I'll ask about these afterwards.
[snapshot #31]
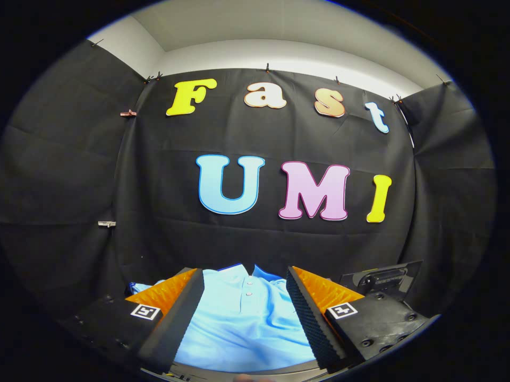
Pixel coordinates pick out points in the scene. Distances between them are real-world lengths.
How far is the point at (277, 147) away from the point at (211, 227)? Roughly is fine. 567 millimetres
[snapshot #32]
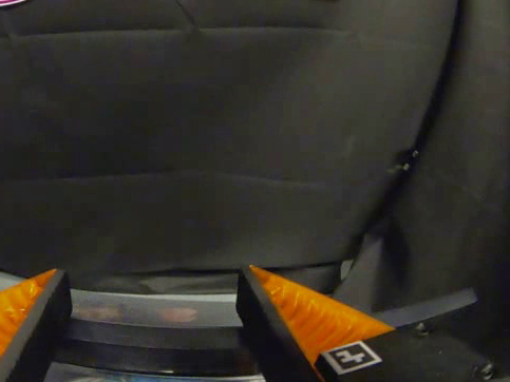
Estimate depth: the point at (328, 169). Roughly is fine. 789 millimetres
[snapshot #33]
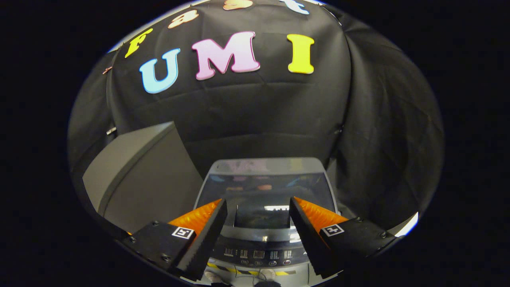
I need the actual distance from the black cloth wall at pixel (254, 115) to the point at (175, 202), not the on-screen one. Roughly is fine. 664 millimetres
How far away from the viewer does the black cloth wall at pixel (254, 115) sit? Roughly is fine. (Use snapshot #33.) 757 millimetres
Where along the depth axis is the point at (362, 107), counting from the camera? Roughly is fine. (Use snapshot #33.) 538 millimetres
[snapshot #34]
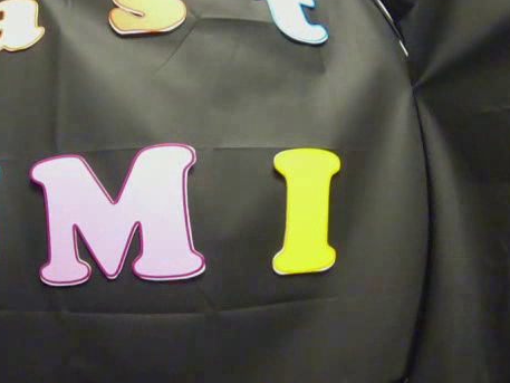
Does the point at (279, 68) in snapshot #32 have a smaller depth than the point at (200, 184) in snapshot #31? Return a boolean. true
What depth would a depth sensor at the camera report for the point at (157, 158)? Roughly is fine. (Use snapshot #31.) 816 millimetres
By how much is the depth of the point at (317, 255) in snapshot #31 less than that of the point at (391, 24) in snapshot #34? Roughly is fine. 187 millimetres
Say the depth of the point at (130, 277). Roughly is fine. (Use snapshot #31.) 718 millimetres
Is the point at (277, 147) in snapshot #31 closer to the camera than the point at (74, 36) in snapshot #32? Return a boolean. false
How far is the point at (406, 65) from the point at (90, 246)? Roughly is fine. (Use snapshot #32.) 937 millimetres
